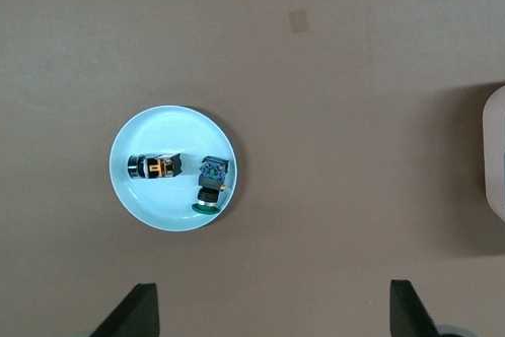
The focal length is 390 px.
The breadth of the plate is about 18 cm.
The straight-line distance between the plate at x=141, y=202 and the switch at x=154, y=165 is 8 cm.
